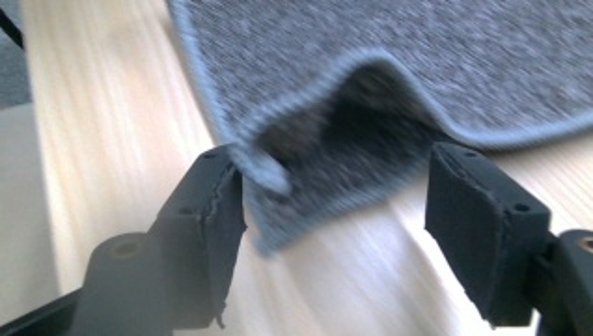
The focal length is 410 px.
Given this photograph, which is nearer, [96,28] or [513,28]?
[513,28]

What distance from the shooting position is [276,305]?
120mm

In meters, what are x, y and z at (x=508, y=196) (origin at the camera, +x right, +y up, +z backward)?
(0.036, -0.005, -0.069)

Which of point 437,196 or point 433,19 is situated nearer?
point 437,196

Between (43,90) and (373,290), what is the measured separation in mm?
164

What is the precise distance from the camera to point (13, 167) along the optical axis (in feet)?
0.771

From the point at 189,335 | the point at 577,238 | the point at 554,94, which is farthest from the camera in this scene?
the point at 554,94

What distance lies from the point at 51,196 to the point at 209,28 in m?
0.092

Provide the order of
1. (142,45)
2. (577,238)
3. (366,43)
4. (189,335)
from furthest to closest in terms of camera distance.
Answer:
(142,45), (366,43), (189,335), (577,238)

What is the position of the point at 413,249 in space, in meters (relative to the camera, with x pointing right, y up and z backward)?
(0.035, -0.024, -0.123)

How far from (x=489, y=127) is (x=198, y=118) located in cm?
10.7

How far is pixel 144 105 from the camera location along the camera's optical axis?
0.167 m

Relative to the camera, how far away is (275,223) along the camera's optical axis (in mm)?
128

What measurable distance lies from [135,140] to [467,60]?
0.133m

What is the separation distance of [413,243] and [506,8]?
0.112 meters

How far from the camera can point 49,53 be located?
0.631 feet

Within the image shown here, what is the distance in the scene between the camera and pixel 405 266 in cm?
12.1

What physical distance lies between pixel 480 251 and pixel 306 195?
0.208 ft

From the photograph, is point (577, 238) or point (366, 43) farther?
point (366, 43)

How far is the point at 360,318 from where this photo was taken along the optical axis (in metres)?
0.115

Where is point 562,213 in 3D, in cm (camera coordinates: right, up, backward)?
(8.1, -1.4, -12.3)

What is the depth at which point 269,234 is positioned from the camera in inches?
5.09

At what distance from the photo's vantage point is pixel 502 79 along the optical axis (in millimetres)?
148
